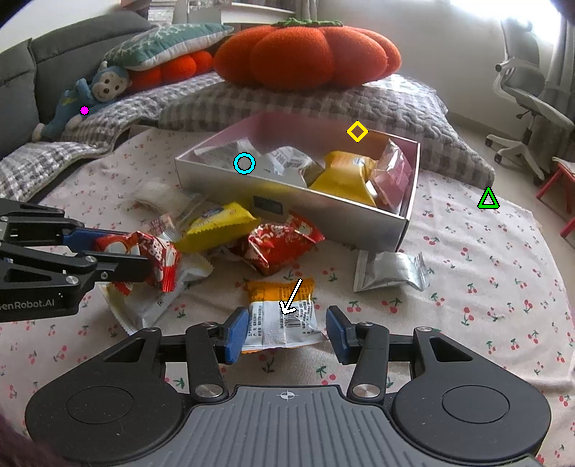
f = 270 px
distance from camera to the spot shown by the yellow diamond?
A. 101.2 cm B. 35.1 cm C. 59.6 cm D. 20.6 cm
B
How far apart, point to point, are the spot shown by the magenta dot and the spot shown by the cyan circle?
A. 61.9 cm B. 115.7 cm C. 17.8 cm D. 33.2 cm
A
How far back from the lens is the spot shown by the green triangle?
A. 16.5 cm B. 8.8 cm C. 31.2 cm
C
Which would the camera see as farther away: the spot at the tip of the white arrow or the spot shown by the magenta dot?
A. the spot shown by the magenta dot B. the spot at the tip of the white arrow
A
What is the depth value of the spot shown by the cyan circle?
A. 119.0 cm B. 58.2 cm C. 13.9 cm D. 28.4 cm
D
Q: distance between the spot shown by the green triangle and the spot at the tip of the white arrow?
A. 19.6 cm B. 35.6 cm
B
